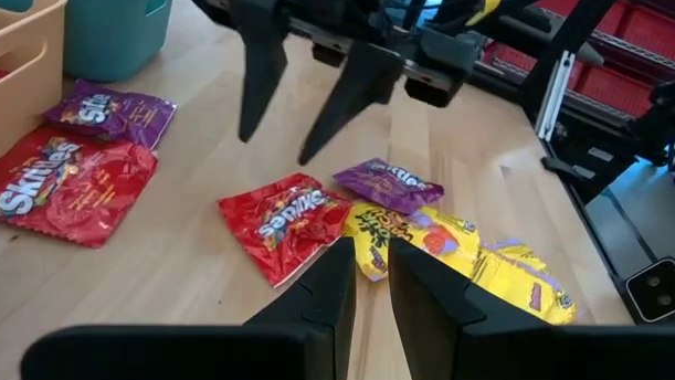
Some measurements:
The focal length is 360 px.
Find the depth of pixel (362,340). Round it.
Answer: About 0.20 m.
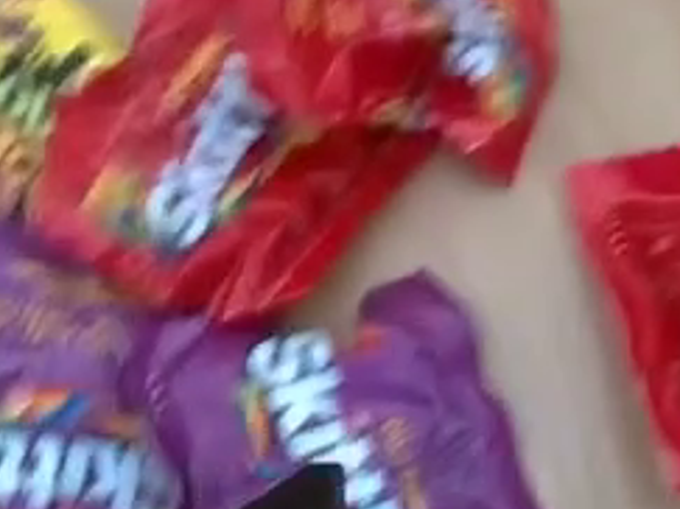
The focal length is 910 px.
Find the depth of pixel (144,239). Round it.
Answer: About 0.18 m.
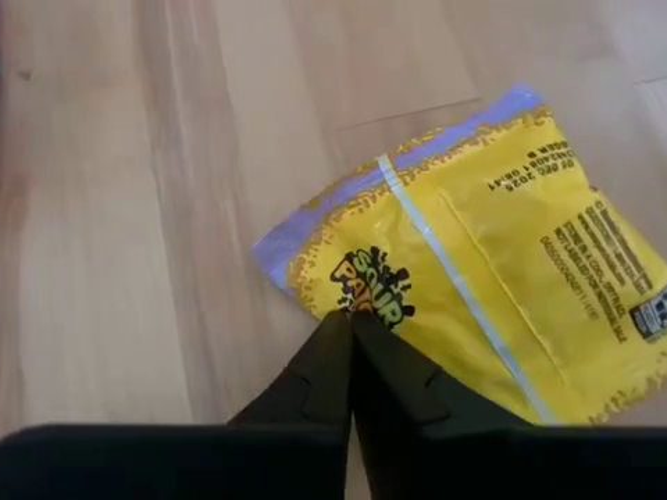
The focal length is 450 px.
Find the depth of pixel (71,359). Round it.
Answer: About 0.09 m.
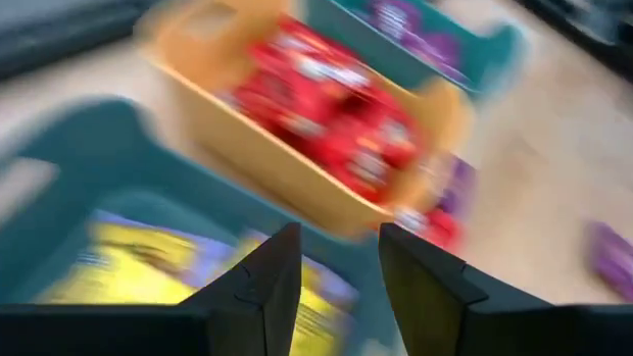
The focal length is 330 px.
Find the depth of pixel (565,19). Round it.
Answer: About 0.50 m.
